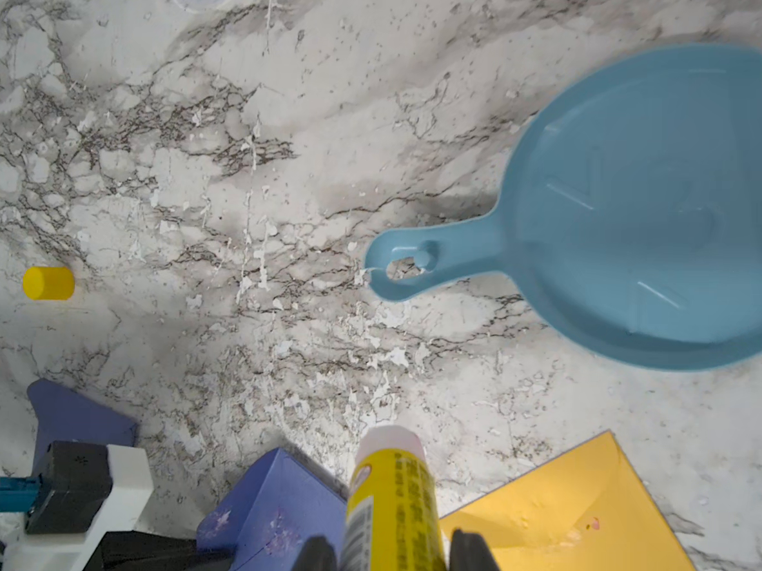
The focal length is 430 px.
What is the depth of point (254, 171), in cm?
30.6
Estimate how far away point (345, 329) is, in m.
0.28
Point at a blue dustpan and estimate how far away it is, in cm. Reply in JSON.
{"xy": [639, 227], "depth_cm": 22.4}
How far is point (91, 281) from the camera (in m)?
0.36
